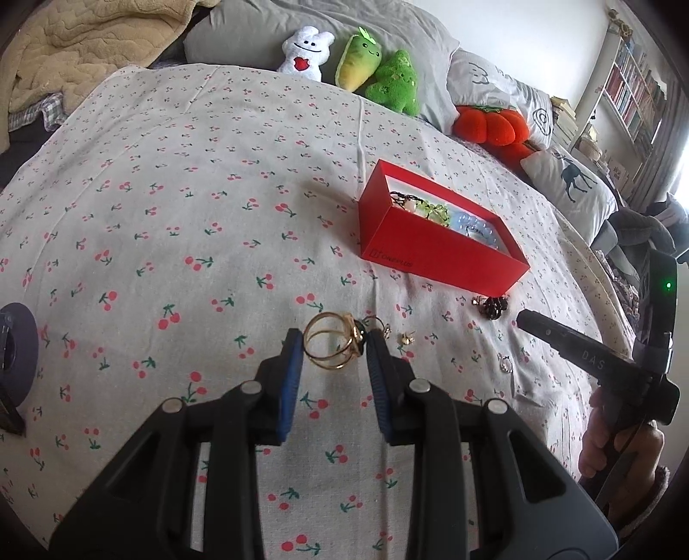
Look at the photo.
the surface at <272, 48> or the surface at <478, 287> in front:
The surface at <478, 287>
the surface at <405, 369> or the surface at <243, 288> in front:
The surface at <405, 369>
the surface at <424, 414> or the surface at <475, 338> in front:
The surface at <424, 414>
